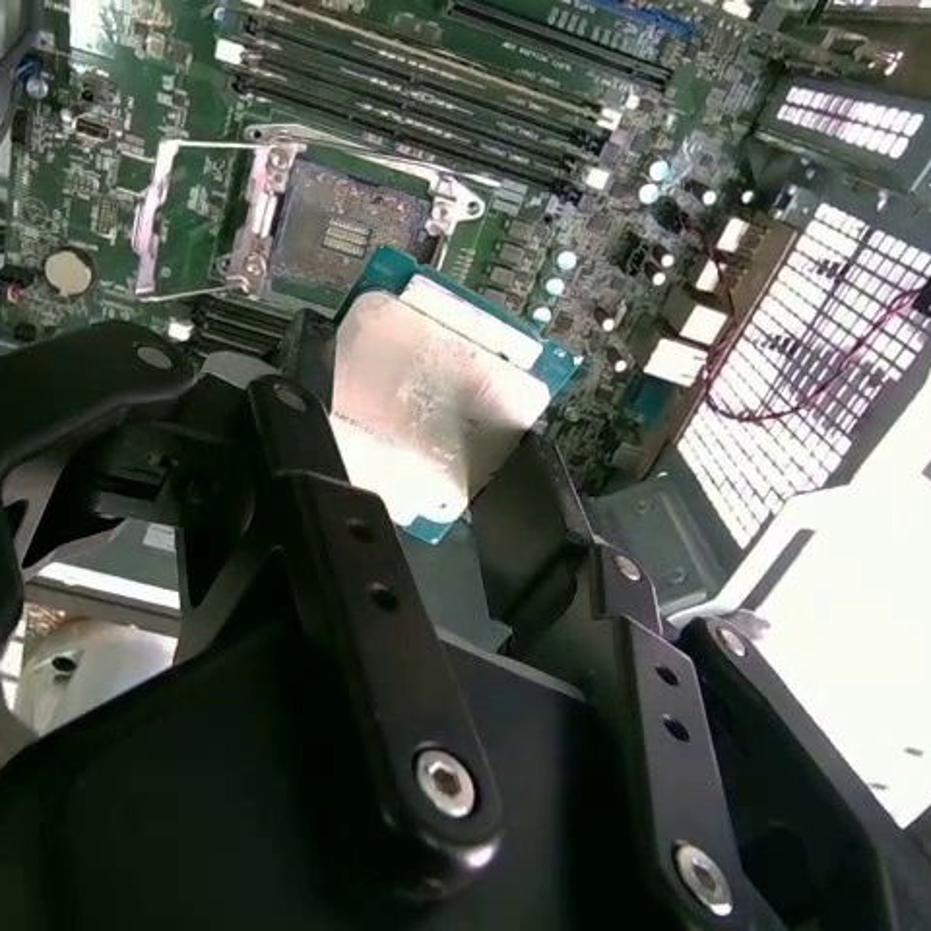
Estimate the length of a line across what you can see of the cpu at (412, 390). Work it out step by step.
True size ≈ 4.3 cm
Edges: (335, 338), (507, 454)
Size in pixels = √((507 - 335)² + (454 - 338)²) = 207 px
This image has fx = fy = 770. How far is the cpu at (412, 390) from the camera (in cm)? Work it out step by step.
Distance = focal length · true size / size in pixels = 770 · 4.3 / 207 = 16.0 cm
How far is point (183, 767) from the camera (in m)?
0.064
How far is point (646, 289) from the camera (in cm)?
34.0
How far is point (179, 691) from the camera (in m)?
0.070
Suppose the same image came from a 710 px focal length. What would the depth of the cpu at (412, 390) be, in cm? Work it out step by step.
Distance = focal length · true size / size in pixels = 710 · 4.3 / 207 = 14.7 cm
